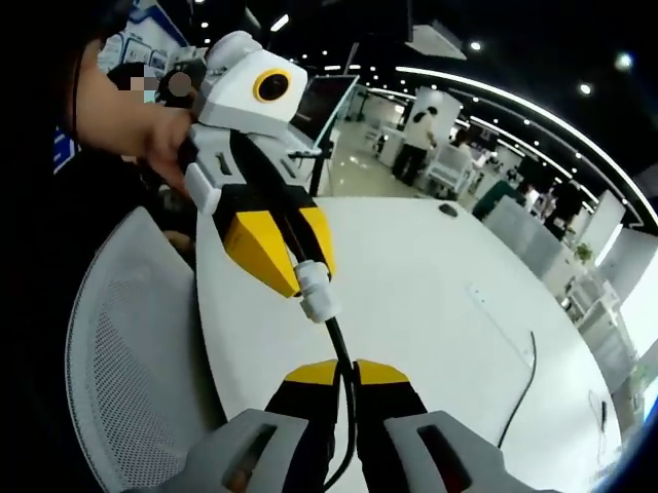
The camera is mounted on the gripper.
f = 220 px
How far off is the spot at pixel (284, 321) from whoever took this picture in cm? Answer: 31.8 cm
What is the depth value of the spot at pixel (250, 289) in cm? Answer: 34.6 cm
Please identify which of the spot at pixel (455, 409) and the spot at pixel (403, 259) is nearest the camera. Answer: the spot at pixel (455, 409)
